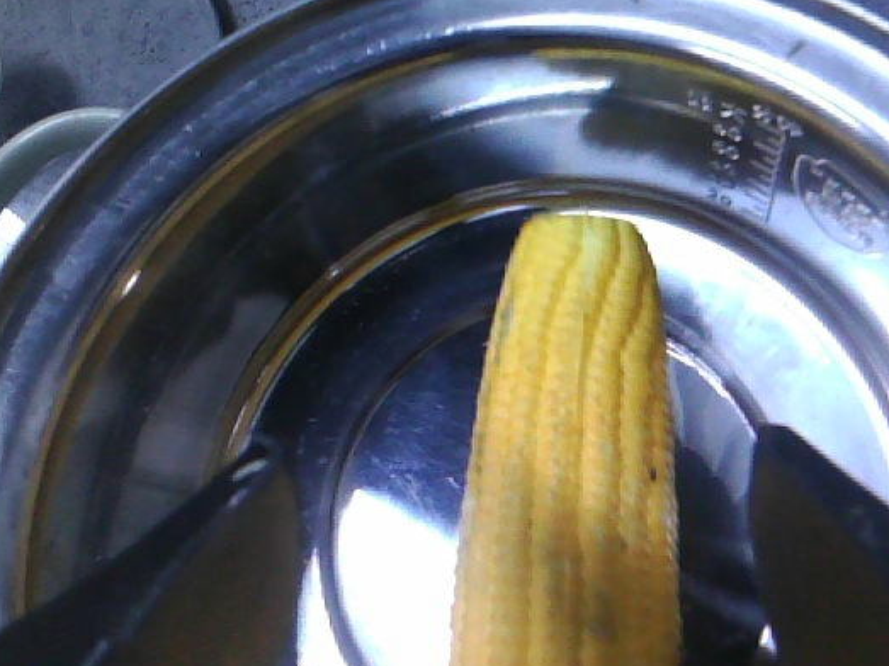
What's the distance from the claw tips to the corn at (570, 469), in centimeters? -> about 5.7 cm
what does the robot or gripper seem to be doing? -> picking up or placing corn in a metal bowl
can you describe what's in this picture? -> a yellow ear of corn is over a shiny metal bowl, with dark gripper fingers on either side of it.
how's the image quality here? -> it's a bit grainy and soft, with bright glare off the shiny metal.
